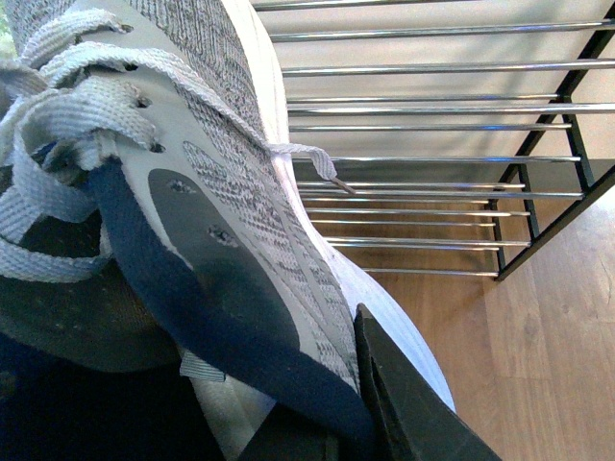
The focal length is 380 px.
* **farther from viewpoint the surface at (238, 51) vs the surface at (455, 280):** surface at (455, 280)
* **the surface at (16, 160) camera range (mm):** 68
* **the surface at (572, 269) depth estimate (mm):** 741
